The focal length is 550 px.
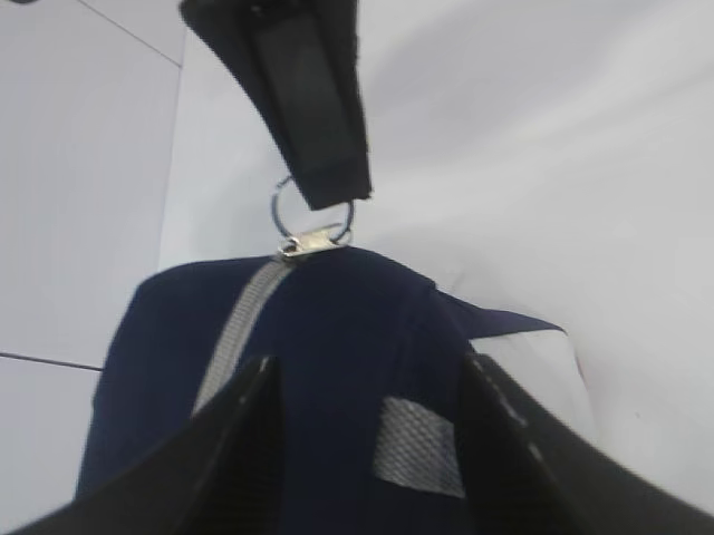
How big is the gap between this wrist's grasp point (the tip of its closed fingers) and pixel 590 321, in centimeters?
23.8

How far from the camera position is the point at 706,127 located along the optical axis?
30.9 cm

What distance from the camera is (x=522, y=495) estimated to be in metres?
0.078

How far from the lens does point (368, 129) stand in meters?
0.478

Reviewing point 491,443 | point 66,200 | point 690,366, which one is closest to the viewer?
point 491,443

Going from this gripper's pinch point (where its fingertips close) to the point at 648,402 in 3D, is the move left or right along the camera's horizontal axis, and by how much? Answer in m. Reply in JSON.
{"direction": "right", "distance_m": 0.149}

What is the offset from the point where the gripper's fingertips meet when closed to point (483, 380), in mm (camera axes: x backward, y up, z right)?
(18, 11, 21)

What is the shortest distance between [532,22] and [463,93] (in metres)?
0.068

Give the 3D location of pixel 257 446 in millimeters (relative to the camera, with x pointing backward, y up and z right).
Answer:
(-99, -35, -18)

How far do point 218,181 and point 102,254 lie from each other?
13.7cm

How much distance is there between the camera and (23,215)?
495 millimetres

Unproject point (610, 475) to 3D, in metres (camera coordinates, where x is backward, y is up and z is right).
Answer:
(-0.074, -0.030, 0.034)

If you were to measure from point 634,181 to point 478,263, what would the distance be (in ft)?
0.351

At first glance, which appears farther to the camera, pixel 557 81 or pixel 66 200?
pixel 66 200

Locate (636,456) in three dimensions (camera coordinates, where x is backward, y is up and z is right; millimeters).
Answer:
(-285, -106, 143)

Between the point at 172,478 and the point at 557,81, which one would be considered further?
the point at 557,81

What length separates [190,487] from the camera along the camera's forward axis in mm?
70

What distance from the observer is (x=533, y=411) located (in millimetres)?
91

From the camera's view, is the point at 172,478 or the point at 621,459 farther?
the point at 621,459

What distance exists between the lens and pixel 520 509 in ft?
0.259

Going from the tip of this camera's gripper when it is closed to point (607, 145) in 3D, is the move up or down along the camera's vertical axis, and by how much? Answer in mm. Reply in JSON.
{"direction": "up", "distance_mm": 100}

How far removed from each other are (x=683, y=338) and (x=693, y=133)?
117 millimetres

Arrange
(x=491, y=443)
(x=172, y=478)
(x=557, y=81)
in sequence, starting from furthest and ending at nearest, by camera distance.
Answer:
1. (x=557, y=81)
2. (x=491, y=443)
3. (x=172, y=478)

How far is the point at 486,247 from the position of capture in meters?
0.375

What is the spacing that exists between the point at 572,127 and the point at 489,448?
0.315 m

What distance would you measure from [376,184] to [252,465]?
37.1cm

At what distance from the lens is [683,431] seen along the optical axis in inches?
10.86
